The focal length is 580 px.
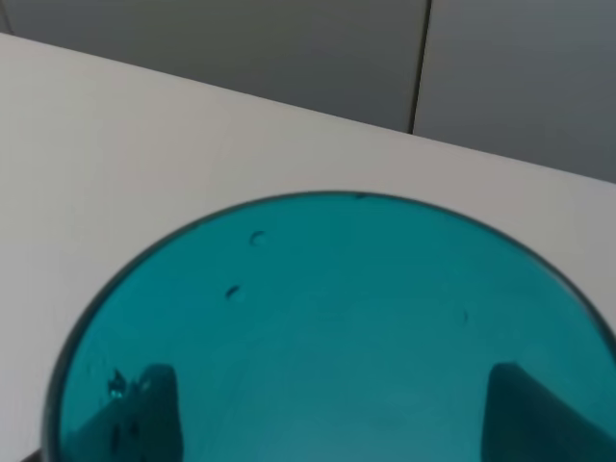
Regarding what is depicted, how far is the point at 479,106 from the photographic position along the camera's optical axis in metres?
0.412

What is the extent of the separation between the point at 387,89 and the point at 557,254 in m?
0.226

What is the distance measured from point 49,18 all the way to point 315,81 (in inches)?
9.64

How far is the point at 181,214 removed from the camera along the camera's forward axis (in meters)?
0.262

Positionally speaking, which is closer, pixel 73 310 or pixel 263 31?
pixel 73 310

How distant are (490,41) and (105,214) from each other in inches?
10.55

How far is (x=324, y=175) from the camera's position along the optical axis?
0.279 metres

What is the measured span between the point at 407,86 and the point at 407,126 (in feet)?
0.109

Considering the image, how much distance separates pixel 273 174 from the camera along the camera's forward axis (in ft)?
0.921

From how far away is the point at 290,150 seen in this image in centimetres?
29.5

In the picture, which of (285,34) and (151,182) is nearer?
(151,182)

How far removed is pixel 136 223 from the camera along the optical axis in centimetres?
26.0

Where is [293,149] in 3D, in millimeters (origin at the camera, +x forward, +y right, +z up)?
(295, -7, 43)

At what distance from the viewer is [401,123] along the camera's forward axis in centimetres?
44.6

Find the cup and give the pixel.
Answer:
(337, 327)

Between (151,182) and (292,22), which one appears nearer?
(151,182)

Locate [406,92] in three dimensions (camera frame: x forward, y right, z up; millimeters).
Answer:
(428, 74, 105)

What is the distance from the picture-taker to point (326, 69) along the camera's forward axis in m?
0.442
